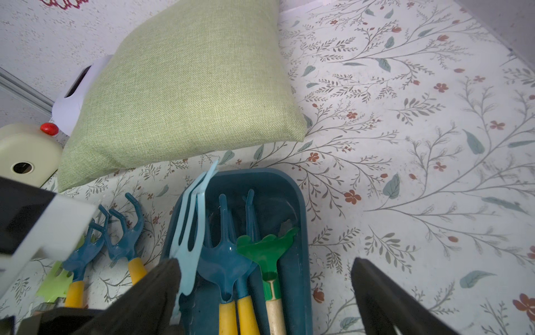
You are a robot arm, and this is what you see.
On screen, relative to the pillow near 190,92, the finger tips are lower.
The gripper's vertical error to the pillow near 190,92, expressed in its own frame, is 56 mm up.
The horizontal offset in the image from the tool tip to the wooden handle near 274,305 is 8 mm to the right.
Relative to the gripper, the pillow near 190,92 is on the left.
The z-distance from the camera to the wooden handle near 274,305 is 197 mm.
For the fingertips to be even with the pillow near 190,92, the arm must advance 200 mm.
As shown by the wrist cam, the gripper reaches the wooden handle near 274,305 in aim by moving down.
